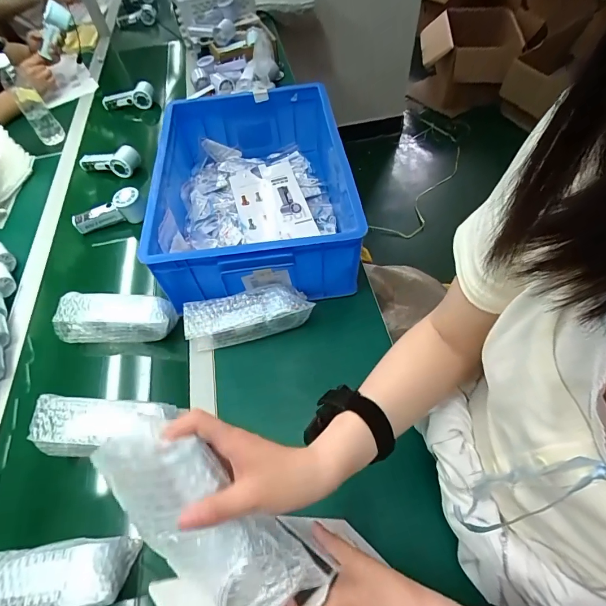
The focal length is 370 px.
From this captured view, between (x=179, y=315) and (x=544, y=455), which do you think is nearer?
(x=544, y=455)

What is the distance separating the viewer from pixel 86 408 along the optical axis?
0.53 metres

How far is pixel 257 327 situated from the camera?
0.61 meters

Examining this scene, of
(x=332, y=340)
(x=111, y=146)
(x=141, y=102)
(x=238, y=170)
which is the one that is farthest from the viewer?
(x=111, y=146)

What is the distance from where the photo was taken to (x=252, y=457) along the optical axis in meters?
0.28

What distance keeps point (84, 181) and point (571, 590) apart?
1.34 metres

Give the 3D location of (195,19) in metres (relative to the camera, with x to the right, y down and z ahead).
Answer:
(-0.334, -0.883, 1.134)

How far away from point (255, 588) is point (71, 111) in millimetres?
1302

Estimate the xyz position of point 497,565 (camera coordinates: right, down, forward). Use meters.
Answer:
(0.179, 0.242, 0.356)

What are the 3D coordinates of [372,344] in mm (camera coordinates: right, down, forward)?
(133, 79, 725)

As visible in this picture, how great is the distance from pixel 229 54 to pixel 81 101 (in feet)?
1.59

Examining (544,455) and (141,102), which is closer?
(544,455)

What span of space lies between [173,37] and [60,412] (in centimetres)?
125.6

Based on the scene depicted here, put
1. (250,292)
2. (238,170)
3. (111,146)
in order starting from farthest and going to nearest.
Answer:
(111,146)
(238,170)
(250,292)

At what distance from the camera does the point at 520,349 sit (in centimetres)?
25.0

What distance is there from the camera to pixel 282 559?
28.8 centimetres

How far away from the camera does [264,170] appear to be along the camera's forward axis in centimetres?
80.8

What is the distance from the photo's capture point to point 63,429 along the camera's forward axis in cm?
51.5

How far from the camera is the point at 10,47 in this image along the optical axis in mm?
1142

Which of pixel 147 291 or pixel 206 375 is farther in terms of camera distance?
pixel 147 291

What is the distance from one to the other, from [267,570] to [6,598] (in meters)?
0.36

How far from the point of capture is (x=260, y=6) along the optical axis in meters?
1.28

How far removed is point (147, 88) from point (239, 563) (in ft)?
3.87
